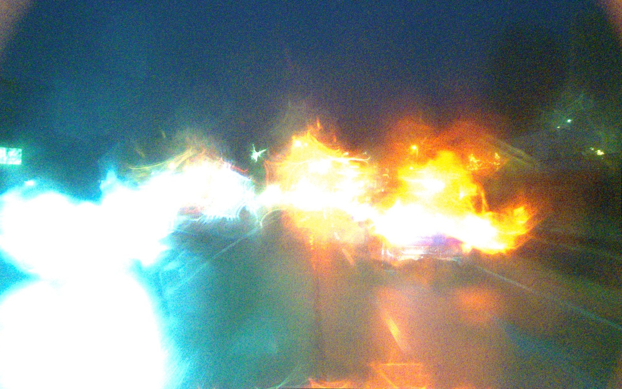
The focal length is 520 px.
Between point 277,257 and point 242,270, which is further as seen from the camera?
point 277,257

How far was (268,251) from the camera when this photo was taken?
12.6m

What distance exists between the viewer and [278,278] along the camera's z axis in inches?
358

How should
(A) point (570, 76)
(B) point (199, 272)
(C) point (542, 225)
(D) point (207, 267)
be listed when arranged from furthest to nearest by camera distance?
(C) point (542, 225) → (A) point (570, 76) → (D) point (207, 267) → (B) point (199, 272)

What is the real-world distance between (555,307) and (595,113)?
6000 mm

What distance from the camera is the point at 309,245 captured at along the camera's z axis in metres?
14.9

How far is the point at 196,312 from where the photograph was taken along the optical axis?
6.69 metres

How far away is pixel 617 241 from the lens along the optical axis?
19.8m

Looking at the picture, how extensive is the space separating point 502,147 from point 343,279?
2485 cm

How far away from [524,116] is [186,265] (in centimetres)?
809

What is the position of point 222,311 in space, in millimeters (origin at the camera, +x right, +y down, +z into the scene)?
(-1243, 1509, 6911)

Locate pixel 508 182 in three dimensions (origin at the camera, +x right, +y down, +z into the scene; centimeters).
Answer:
(987, -45, 2680)

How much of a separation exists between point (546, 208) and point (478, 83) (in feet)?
23.3

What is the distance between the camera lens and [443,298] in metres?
7.55

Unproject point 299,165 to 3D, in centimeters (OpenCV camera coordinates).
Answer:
(-199, -299, 6423)

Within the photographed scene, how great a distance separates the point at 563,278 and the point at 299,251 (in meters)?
6.62

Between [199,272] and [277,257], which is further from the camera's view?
[277,257]

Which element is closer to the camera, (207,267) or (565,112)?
(207,267)

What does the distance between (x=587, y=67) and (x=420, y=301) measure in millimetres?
7281

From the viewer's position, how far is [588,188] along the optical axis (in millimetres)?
21874

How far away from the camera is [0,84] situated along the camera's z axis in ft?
76.1

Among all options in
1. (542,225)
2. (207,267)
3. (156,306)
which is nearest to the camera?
(156,306)

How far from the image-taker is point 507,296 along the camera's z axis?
787 centimetres
